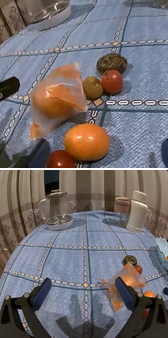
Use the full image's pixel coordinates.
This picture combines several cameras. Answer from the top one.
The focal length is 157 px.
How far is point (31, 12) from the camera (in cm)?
46.6
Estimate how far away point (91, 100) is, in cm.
19.7
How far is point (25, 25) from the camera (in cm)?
62.0
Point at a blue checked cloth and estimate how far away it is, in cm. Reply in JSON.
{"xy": [144, 161], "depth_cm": 13.3}
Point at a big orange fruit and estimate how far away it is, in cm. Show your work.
Position in the image: (86, 142)
Edge pixels: (63, 142), (110, 142)
Apparent span = 110 - 63 = 47 px
Actual span ≈ 4.2 cm
Distance = focal length · actual span / apparent span = 157 · 4.2 / 47 = 14.0 cm
